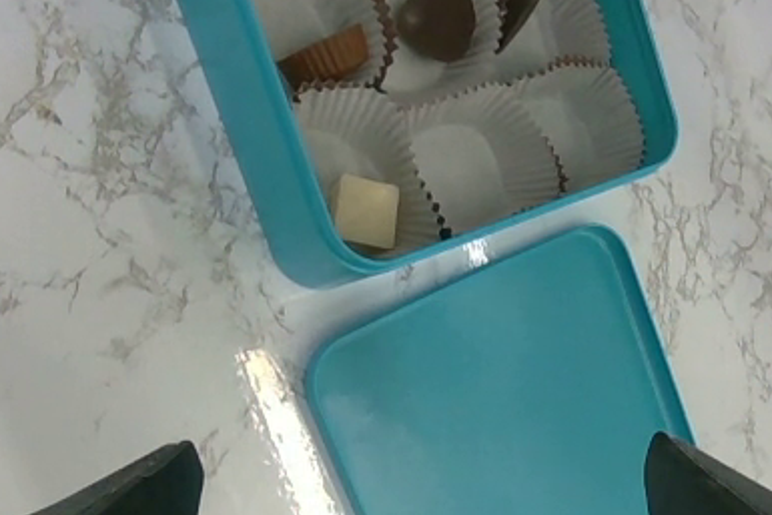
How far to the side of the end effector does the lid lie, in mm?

right 33mm

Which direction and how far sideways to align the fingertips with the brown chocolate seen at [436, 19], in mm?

right 6mm

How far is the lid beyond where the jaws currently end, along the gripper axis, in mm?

136mm

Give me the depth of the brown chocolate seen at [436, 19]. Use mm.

341mm

